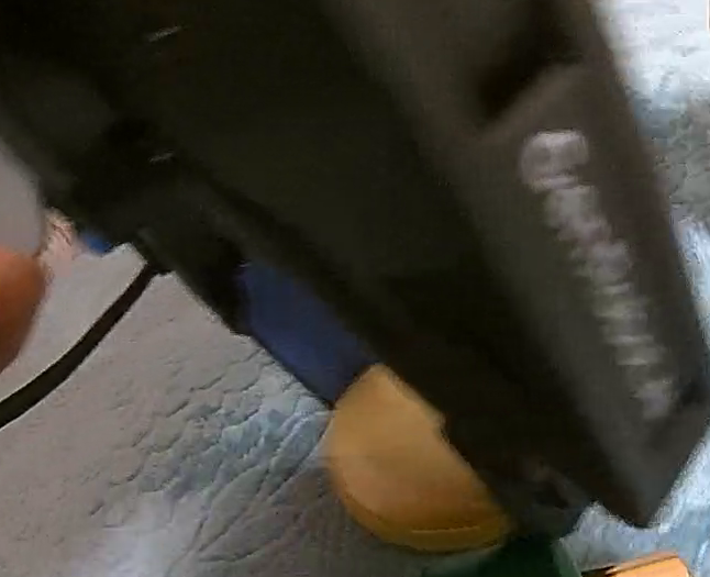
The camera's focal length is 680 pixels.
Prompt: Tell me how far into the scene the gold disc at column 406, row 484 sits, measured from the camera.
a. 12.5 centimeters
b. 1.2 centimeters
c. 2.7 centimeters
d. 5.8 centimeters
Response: a

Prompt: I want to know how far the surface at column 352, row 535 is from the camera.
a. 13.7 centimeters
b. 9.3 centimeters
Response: a

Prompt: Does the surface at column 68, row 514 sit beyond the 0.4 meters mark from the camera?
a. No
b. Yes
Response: a

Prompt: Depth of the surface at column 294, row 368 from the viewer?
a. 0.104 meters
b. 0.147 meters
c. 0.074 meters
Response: b

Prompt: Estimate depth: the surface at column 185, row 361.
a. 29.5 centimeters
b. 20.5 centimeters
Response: b

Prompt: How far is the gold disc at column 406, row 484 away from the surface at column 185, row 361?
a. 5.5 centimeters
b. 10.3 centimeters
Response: b

